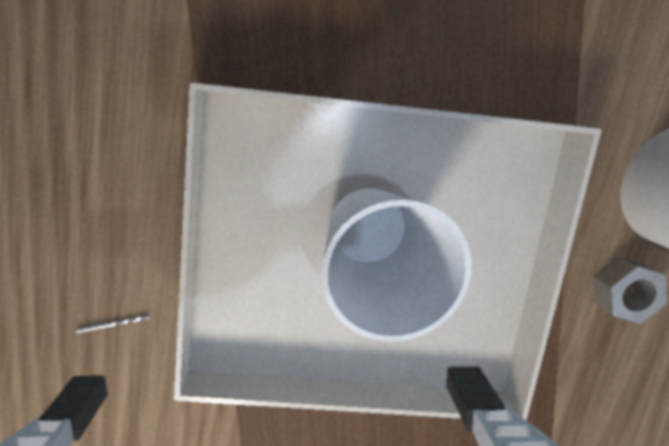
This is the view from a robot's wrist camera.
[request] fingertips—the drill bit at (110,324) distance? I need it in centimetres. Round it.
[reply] 24
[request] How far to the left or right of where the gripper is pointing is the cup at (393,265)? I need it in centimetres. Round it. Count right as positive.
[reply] 7
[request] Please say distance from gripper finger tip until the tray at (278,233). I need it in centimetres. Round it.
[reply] 19
